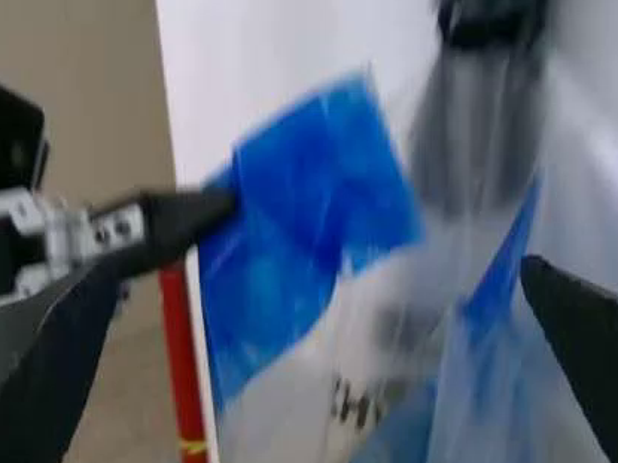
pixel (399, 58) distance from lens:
35.1 cm
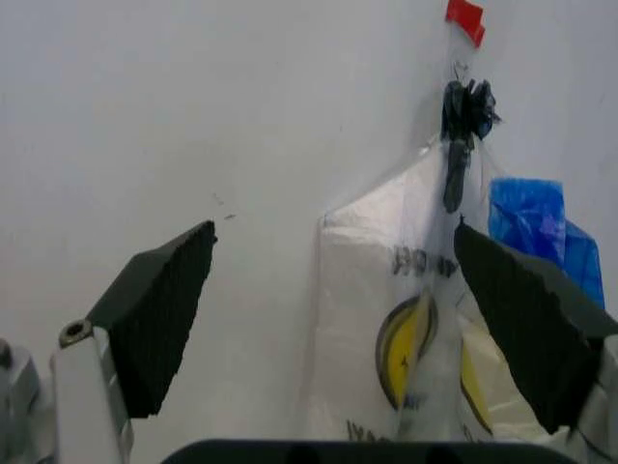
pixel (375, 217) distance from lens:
36.5 cm
